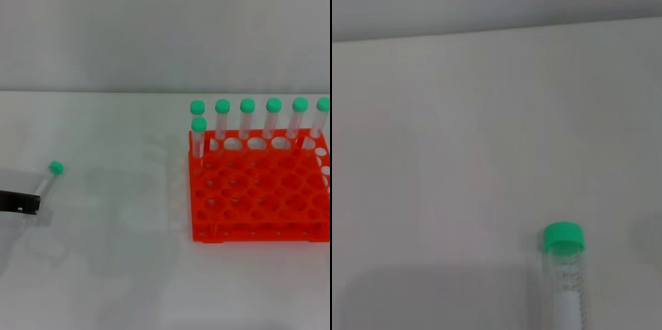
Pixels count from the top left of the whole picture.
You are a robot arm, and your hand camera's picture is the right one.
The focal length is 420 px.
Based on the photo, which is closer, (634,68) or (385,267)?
(385,267)

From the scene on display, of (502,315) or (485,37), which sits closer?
(502,315)

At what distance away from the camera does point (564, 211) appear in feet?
0.946

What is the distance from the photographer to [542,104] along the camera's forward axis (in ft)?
1.131

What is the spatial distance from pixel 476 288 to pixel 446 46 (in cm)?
22.4

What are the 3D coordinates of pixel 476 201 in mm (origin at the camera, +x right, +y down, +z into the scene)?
(-14, 26, 290)

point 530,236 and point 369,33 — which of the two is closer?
point 530,236

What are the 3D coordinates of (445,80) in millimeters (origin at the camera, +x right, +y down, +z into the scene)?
(-44, -73, 357)

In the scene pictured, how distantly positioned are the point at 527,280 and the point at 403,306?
76 millimetres

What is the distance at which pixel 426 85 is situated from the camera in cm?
35.2

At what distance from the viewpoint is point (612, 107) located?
346 mm

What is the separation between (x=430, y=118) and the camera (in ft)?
1.089

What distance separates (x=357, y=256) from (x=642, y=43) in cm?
30.7

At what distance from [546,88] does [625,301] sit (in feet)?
0.592

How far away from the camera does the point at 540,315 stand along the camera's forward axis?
249 millimetres

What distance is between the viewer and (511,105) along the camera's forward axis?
343 millimetres

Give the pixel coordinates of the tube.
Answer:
(566, 282)

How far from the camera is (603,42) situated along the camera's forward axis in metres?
0.392
